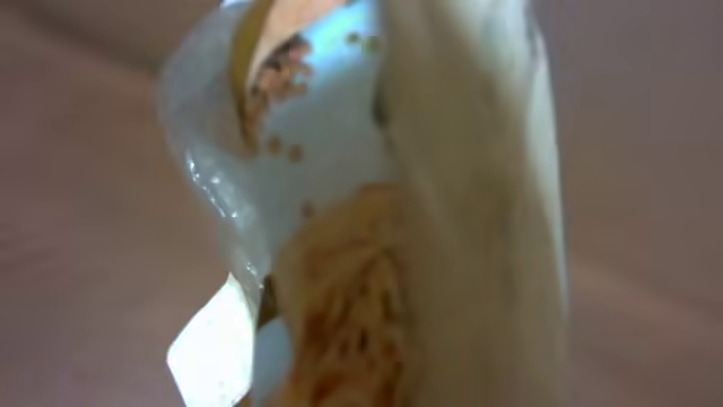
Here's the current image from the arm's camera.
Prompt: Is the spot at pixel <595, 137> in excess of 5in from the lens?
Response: yes

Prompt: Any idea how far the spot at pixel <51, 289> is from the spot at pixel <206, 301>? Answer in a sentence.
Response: Taking depth into account, the spot at pixel <51, 289> and the spot at pixel <206, 301> are 5.7in apart.

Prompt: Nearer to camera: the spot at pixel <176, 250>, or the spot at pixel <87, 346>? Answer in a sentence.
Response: From the camera's viewpoint, the closer of the spot at pixel <176, 250> and the spot at pixel <87, 346> is the spot at pixel <87, 346>.

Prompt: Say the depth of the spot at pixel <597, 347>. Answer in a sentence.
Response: The spot at pixel <597, 347> appears at a camera distance of 14.5in.

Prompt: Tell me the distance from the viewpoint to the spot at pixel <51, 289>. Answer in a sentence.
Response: In this image, the depth of the spot at pixel <51, 289> is roughly 13.6in.

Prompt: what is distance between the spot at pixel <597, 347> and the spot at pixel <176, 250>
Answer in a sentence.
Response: The 3D distance between the spot at pixel <597, 347> and the spot at pixel <176, 250> comes to 17.4in.

